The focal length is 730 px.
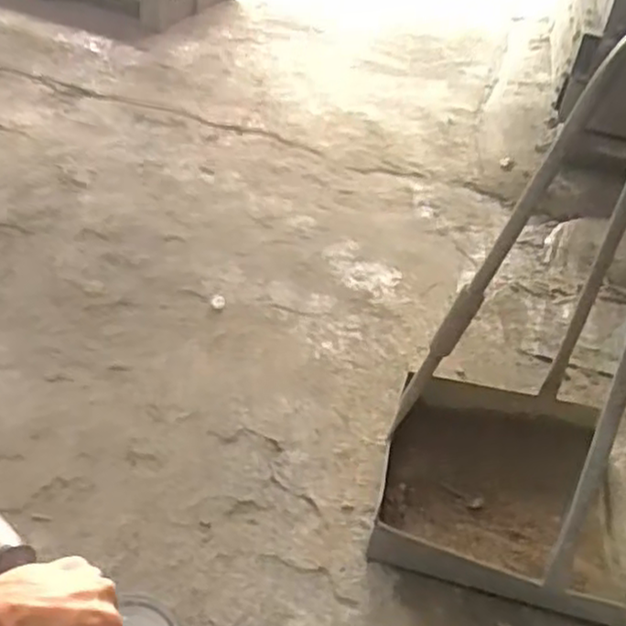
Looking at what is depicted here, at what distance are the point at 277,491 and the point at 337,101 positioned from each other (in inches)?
47.98

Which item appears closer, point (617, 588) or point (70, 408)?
point (617, 588)

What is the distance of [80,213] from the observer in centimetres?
125.8

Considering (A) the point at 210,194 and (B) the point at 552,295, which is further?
(A) the point at 210,194

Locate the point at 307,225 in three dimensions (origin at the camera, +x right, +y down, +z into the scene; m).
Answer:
(-0.010, -0.151, 1.317)

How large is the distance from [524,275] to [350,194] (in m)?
0.367

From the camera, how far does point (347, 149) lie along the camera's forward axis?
1560mm

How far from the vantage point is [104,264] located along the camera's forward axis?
1128 mm

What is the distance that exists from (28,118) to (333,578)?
116.5cm

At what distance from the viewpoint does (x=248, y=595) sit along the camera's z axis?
701 mm

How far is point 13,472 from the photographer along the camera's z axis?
802 millimetres

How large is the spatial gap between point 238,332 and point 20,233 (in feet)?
1.365

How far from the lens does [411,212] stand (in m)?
1.412

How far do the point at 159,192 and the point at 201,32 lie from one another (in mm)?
829

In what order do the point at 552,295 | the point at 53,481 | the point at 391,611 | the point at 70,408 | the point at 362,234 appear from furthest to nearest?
1. the point at 362,234
2. the point at 552,295
3. the point at 70,408
4. the point at 53,481
5. the point at 391,611

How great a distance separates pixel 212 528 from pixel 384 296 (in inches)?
20.44

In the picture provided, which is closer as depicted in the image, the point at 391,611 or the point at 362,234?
the point at 391,611

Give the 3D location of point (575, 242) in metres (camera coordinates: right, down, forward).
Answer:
(0.476, -0.124, 1.352)

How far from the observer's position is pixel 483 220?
139.8 centimetres

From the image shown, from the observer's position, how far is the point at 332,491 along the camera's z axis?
82.0cm

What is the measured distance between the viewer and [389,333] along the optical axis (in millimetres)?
1072

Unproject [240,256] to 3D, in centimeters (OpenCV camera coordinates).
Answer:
(-11.6, -8.7, 118.8)

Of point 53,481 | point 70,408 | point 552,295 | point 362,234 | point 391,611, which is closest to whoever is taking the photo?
point 391,611
